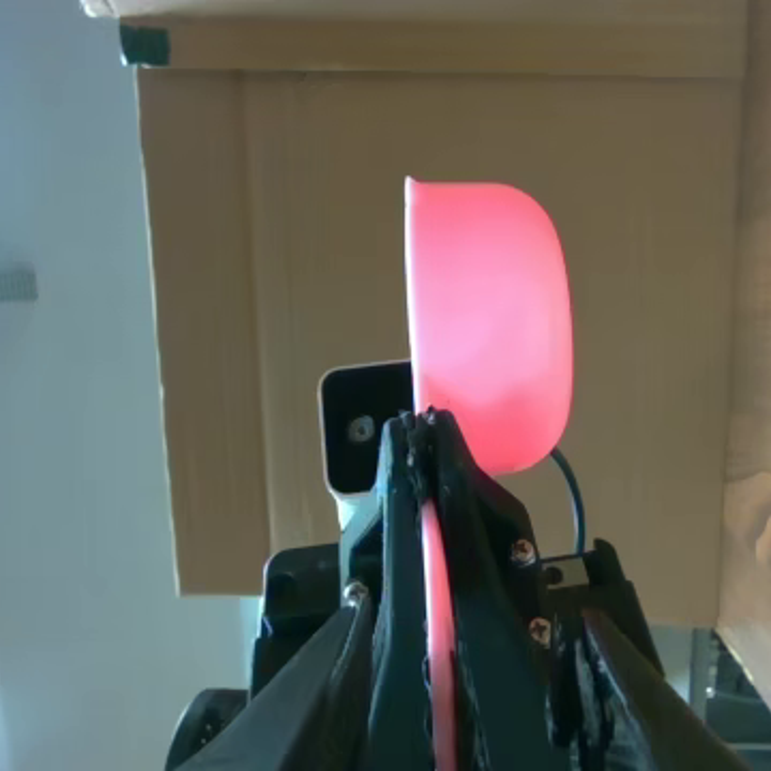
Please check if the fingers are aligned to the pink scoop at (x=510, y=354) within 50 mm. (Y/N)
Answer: Y
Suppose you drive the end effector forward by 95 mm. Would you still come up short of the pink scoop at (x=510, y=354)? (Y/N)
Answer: N
